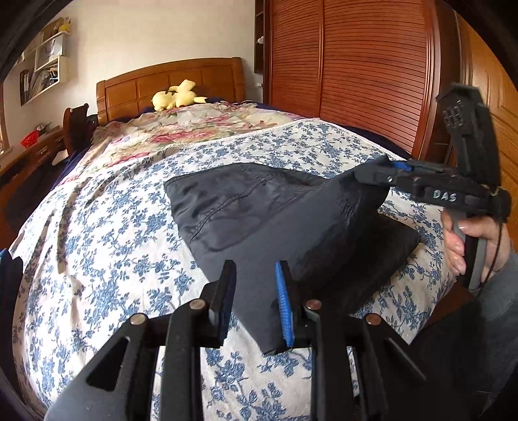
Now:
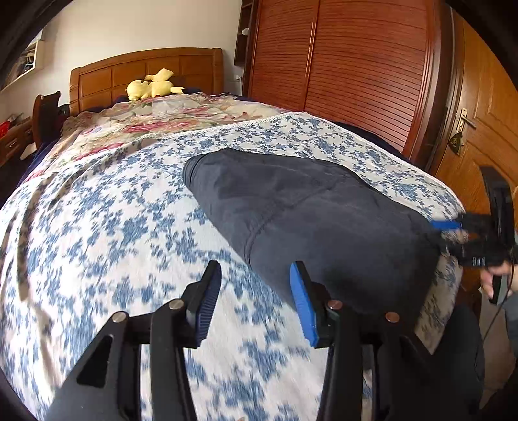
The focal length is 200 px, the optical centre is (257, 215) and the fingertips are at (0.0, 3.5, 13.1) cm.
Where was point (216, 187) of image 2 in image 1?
[225, 192]
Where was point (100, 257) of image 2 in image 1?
[128, 242]
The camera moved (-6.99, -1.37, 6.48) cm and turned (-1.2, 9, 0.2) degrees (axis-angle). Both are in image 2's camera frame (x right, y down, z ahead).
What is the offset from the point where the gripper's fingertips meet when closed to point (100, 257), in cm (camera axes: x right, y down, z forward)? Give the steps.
In image 1: (128, 242)
Lens distortion: too large to triangulate
Depth ~ 21.0 cm
Right of the camera ~ -22.0 cm
Down from the camera ~ 5.9 cm
From the fingertips = (right, down, depth) - fingertips = (-22.0, 5.9, 21.0) - (0.0, 3.5, 13.1) = (-22.0, 2.4, 7.9) cm
Would closing now pinch that exact spot? no
